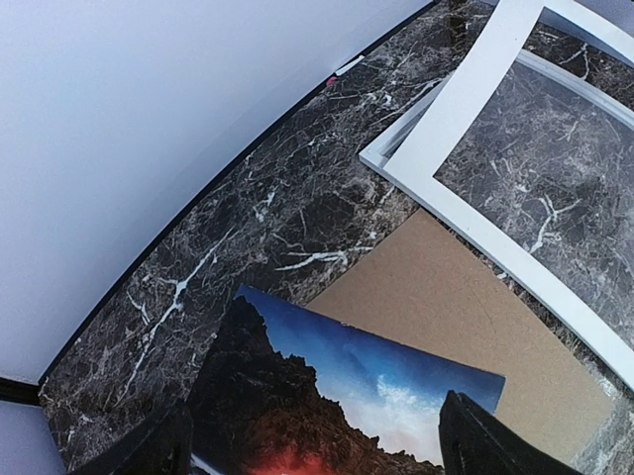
the brown backing board at x=421, y=292 fingertip range - 252 millimetres
